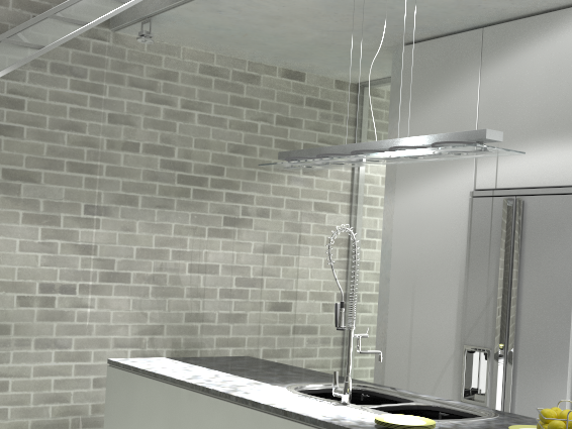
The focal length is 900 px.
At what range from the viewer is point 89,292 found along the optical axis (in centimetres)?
583

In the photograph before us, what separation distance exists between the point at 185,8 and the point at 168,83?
942mm

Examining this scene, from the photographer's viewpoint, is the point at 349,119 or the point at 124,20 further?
the point at 349,119

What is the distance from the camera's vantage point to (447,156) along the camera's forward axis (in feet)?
12.7

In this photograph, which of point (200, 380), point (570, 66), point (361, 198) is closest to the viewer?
point (200, 380)

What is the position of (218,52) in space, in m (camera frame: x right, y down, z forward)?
(-0.48, -1.14, 6.42)

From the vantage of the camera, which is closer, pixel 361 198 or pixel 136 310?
pixel 136 310

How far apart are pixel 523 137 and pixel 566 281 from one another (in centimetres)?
86

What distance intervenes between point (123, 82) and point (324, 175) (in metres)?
1.80

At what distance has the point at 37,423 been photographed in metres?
5.61

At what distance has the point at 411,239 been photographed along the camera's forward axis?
5.64 m

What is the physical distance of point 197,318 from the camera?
248 inches

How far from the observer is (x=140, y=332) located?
6044mm

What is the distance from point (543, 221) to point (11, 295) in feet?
10.5

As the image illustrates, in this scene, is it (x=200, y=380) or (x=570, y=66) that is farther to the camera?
(x=570, y=66)

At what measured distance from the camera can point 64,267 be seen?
573cm

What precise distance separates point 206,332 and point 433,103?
2255 mm

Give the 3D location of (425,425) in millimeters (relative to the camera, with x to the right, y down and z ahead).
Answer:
(485, 732, 3076)

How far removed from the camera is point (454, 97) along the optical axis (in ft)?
17.9

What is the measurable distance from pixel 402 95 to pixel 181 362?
231 cm

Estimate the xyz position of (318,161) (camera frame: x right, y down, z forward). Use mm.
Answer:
(156, -254, 4299)

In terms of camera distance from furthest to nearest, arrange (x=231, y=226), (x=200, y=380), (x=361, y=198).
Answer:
(x=361, y=198)
(x=231, y=226)
(x=200, y=380)

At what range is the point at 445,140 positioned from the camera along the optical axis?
375 centimetres
